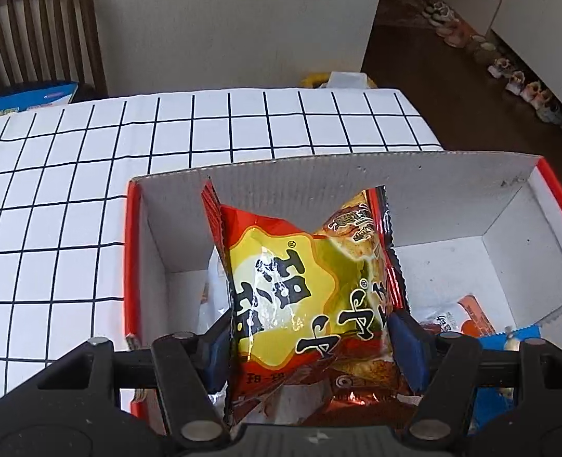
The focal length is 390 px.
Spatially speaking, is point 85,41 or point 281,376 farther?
point 85,41

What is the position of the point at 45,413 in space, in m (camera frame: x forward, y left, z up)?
(0.060, 0.047, -0.036)

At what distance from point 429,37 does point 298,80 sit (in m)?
1.390

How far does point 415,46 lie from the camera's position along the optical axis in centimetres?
193.7

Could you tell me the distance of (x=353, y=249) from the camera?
0.138 metres

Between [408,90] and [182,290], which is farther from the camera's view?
[408,90]

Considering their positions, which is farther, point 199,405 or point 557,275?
point 557,275

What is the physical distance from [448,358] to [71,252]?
0.936 feet

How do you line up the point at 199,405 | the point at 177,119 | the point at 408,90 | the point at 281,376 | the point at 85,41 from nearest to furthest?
the point at 199,405
the point at 281,376
the point at 177,119
the point at 85,41
the point at 408,90

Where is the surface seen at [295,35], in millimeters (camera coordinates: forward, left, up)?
(1030, -32, 560)

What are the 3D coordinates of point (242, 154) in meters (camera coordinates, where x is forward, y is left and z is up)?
(0.347, 0.036, 0.067)

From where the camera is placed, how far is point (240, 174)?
206mm

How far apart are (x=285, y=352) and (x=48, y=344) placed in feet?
0.698

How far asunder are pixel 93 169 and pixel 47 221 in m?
0.066

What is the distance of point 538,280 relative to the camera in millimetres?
241

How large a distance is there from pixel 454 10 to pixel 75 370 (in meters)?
2.844

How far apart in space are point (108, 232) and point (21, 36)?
91.7 centimetres

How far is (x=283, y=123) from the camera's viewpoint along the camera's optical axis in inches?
14.70

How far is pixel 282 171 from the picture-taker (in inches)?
8.26

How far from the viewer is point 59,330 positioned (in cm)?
24.4

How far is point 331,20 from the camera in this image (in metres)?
1.003

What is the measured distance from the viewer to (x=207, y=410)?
2.65 inches

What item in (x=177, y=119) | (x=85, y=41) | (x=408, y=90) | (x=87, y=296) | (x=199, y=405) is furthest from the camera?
(x=408, y=90)
